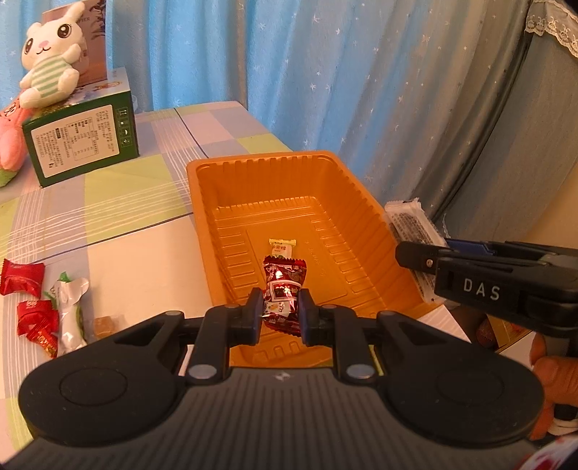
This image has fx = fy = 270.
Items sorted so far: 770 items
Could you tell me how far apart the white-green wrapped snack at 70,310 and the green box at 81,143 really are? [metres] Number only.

0.286

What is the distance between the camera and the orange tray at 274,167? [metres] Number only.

0.363

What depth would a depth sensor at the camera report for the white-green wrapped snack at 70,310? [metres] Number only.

0.199

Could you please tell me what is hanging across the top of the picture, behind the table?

It is a light blue and grey curtain.

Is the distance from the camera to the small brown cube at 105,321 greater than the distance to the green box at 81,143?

No

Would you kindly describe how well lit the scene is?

Brightly and clearly lit

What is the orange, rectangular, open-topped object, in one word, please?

Tray

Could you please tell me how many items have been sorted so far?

770 items

